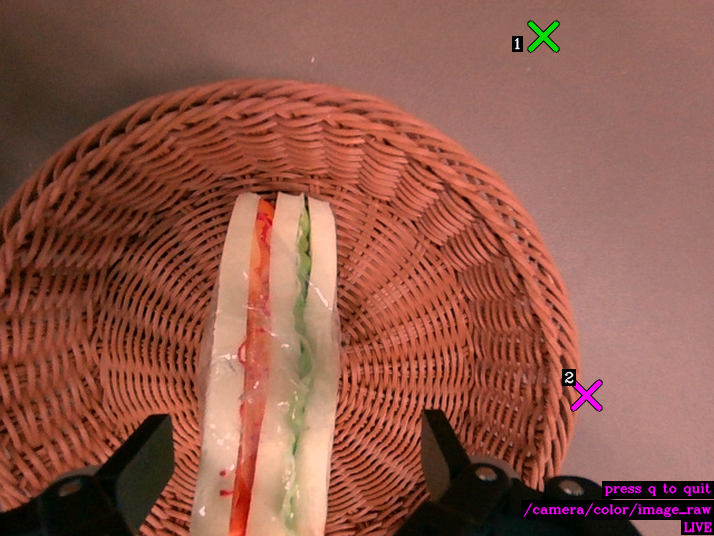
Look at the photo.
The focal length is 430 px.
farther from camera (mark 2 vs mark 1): mark 2
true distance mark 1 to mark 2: 21 centimetres
